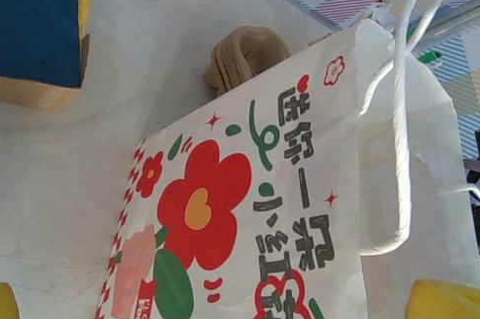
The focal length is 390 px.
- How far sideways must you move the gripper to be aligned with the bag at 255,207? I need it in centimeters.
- 2.7 centimeters right or so.
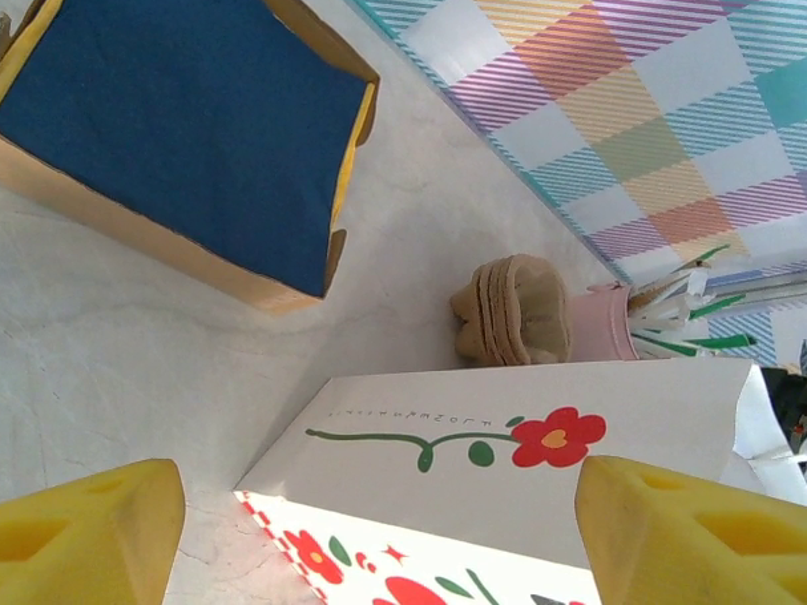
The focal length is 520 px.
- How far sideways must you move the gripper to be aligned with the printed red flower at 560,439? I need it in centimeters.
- 7.6 centimeters right or so.
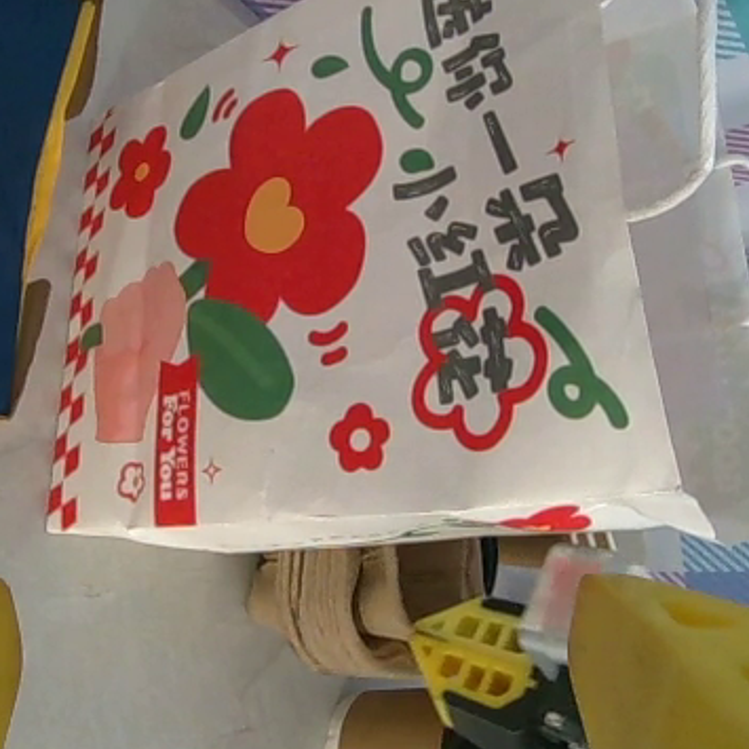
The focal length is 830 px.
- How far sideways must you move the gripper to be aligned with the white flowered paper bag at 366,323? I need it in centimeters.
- 2.5 centimeters right or so.
